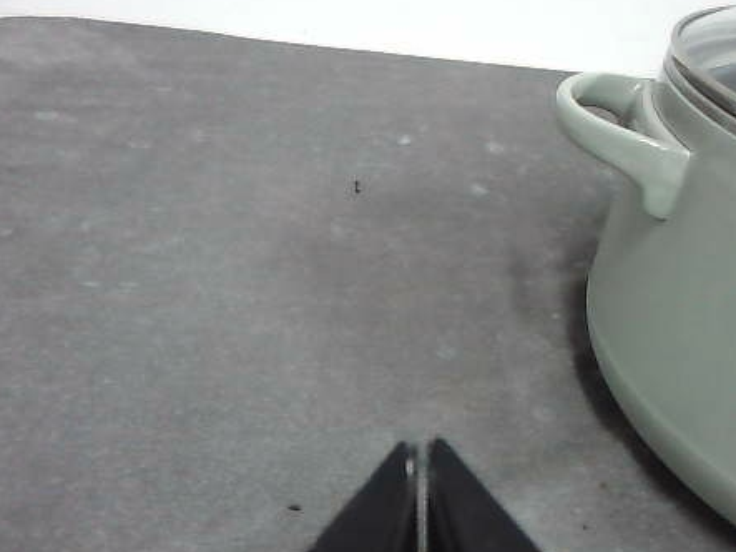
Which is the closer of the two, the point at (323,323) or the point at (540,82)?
The point at (323,323)
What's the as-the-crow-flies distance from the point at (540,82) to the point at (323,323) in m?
0.422 m
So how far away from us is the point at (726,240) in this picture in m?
0.220 m
